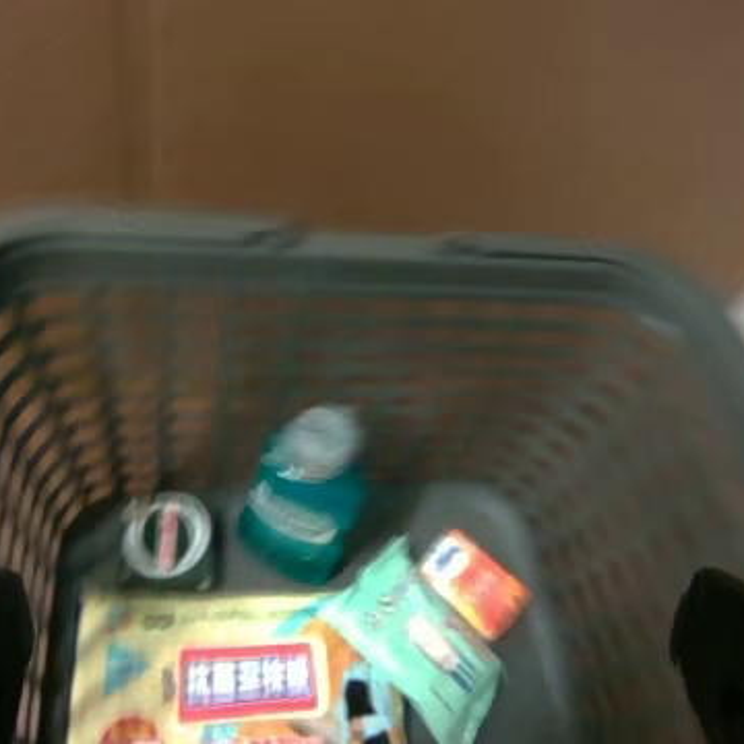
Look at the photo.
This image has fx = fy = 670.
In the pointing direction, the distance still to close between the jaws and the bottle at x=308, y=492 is 0.281 metres.
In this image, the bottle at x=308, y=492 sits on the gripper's left.
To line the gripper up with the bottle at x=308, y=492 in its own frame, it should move 0.024 metres left and 0.185 metres down.
